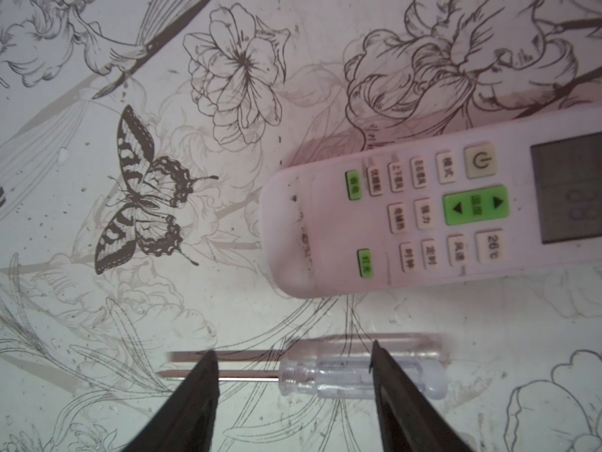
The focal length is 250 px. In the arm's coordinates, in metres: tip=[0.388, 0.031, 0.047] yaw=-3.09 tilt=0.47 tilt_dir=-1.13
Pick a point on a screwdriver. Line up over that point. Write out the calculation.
Screwdriver: at (329, 377)
Spot straight below the gripper: (305, 322)
Offset right in the image: about 0.012 m
Offset up in the image: about -0.027 m
Image right, in the arm's axes = (cos(yaw), sin(yaw)) = (cos(-3.09), sin(-3.09)) = (-0.999, -0.052)
Image up, in the arm's axes = (-sin(yaw), cos(yaw)) = (0.052, -0.999)
Move = offset right * image right + offset up * image up = 0.012 * (-0.999, -0.052) + (-0.027) * (0.052, -0.999) = (-0.013, 0.026) m
Target = tip + move = (0.388, 0.031) + (-0.013, 0.026) = (0.375, 0.057) m
Distance to move = sqrt((-0.013)^2 + 0.026^2) = 0.029 m
Already lined up (within 0.02 m)? 0.029 >= 0.02, so no
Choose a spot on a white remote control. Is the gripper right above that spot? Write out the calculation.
White remote control: at (537, 192)
Spot straight below the gripper: (305, 322)
Offset right in the image: about 0.089 m
Offset up in the image: about 0.059 m
Image right, in the arm's axes = (cos(yaw), sin(yaw)) = (cos(-3.09), sin(-3.09)) = (-0.999, -0.052)
Image up, in the arm's axes = (-sin(yaw), cos(yaw)) = (0.052, -0.999)
Move = offset right * image right + offset up * image up = 0.089 * (-0.999, -0.052) + 0.059 * (0.052, -0.999) = (-0.086, -0.064) m
Target = tip + move = (0.388, 0.031) + (-0.086, -0.064) = (0.302, -0.033) m
Distance to move = sqrt((-0.086)^2 + (-0.064)^2) = 0.107 m
Lined up (within 0.02 m)? 0.107 >= 0.02, so no
